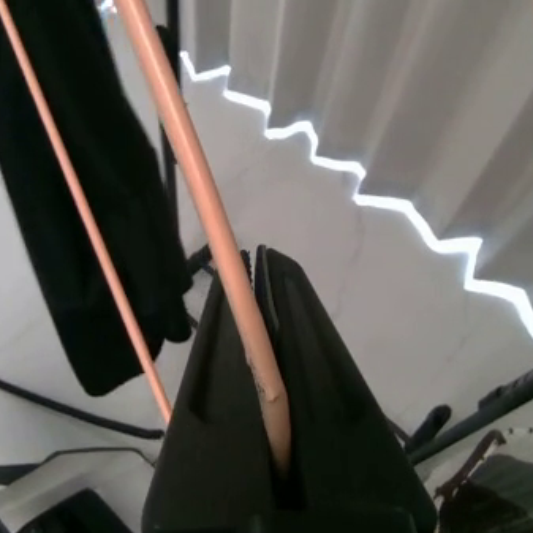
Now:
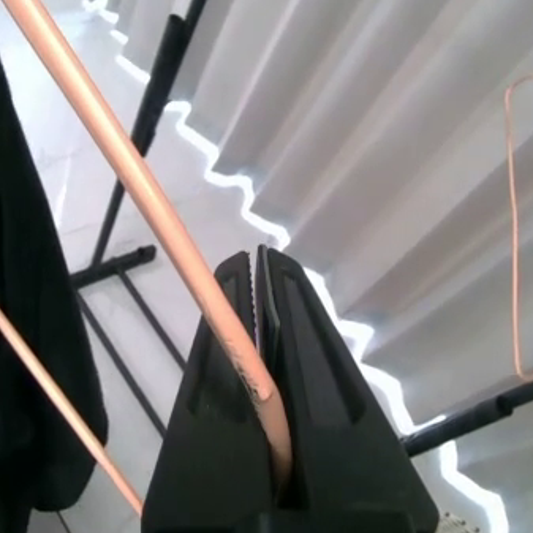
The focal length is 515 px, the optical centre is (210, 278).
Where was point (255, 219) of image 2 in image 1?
[324, 161]
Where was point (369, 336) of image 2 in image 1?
[478, 247]
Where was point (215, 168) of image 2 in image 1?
[271, 123]
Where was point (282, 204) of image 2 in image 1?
[347, 140]
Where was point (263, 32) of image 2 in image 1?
out of view
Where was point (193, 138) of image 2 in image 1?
[242, 99]
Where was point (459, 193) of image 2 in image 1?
out of view
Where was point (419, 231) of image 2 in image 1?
[502, 130]
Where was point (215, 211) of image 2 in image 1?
[282, 167]
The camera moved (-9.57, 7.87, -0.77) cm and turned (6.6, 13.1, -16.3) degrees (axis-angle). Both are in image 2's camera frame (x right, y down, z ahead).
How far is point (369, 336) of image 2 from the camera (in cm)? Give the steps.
Match in image 1: (478, 247)
Lens distortion: small
With the camera's turn undone = (478, 247) rotated by (-6.6, -13.1, 16.3) degrees = (335, 361)
Parallax in x = 335 - 369 = -34 px
Pixels from centre = 335 - 210 = 125 px
Depth = (focal length * move right - pixels from centre * move ahead) / parallax = (515 * (-9.57) - 125 * (-0.77)) / (-34) = (-4928.55 - (-96.25)) / (-34) = -4832.3 / (-34) = 142.1 cm
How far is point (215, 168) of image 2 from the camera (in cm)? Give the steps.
Match in image 1: (271, 123)
Lens distortion: small
With the camera's turn undone = (271, 123) rotated by (-6.6, -13.1, 16.3) degrees = (186, 192)
Parallax in x = 186 - 215 = -29 px
Pixels from centre = 186 - 210 = -24 px
Depth = (focal length * move right - pixels from centre * move ahead) / parallax = (515 * (-9.57) - (-24) * (-0.77)) / (-29) = (-4928.55 - 18.48) / (-29) = -4947.03 / (-29) = 170.6 cm
